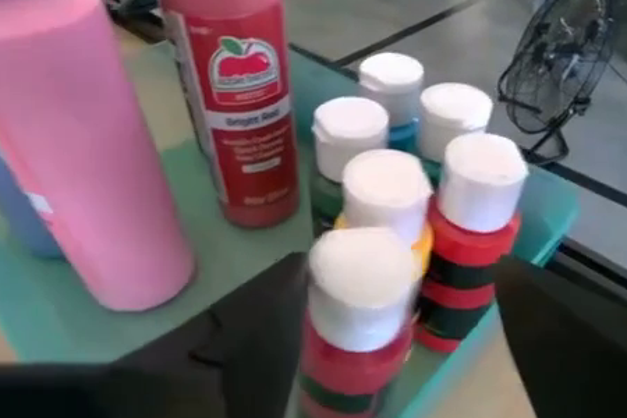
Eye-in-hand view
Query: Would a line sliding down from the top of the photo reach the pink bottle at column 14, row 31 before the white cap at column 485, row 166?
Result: Yes
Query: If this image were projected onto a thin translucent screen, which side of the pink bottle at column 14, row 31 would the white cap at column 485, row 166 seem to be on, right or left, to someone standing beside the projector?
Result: Right
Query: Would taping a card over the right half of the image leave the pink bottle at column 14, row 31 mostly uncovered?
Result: Yes
